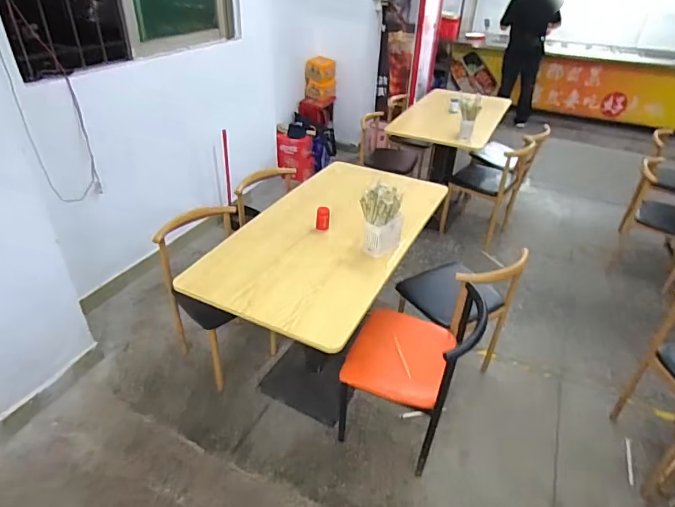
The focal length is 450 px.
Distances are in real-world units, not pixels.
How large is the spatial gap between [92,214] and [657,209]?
2.793m

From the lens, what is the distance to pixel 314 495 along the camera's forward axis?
152.4 cm

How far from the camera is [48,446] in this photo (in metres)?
1.534

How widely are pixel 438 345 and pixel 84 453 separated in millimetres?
1294

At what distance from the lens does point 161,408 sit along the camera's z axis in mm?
1746

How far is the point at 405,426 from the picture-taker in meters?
1.741

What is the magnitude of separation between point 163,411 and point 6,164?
1042 millimetres

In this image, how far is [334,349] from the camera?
1.200 m

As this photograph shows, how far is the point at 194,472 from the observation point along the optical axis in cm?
156.5

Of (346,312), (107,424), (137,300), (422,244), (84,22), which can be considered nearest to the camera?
(346,312)

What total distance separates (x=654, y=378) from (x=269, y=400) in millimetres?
1636

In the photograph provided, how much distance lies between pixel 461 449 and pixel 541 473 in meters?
0.283

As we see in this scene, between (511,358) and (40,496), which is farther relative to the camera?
(511,358)

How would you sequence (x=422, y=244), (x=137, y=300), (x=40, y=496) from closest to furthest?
(x=40, y=496)
(x=137, y=300)
(x=422, y=244)

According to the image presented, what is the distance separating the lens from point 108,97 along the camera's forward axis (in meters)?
1.948

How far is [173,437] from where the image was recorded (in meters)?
1.656

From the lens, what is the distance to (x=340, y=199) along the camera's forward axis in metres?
1.735

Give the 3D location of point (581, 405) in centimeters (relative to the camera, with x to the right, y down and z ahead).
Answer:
(96.2, 59.9, 177.5)

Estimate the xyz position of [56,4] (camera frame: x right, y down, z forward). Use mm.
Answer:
(-1124, -992, 1755)

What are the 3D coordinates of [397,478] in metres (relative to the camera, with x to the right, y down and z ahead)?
(0.212, 0.803, 1.600)

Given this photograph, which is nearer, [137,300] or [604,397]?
[604,397]

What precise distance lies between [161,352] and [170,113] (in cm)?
124.1
